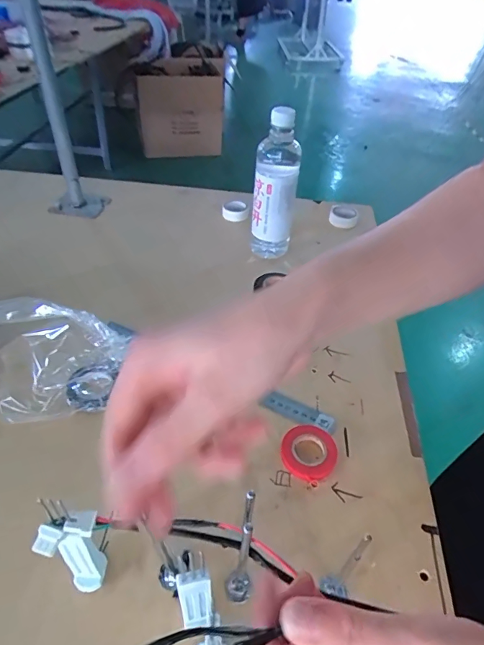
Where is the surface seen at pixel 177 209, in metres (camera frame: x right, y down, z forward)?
(-0.133, -0.233, 0.891)

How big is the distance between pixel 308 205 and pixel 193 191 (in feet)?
0.790

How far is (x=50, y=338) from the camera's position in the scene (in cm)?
48.2

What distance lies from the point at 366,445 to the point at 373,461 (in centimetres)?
1.9

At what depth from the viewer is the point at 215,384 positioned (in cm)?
20.2

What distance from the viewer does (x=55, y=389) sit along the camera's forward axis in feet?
1.569

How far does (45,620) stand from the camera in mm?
345

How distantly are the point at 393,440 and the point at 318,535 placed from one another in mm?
143

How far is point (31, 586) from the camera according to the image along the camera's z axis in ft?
1.180

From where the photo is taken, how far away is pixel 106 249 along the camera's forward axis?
853 mm

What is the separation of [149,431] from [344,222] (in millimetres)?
701

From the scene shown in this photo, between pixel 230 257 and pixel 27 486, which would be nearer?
pixel 27 486

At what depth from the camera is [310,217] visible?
816mm

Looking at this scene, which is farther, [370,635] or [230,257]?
[230,257]

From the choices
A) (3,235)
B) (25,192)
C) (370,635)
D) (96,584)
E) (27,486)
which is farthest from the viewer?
(25,192)

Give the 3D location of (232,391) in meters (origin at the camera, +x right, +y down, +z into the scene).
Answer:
(-0.004, 0.033, 0.204)

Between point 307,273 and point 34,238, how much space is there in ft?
2.368

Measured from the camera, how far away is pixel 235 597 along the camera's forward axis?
36.2 cm

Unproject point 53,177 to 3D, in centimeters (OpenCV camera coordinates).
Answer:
(-42.3, -32.6, 96.8)

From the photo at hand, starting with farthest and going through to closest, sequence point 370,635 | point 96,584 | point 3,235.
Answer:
point 3,235, point 96,584, point 370,635

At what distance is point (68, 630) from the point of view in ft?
1.123

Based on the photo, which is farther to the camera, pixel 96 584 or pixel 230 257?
pixel 230 257

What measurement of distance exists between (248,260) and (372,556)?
460 mm
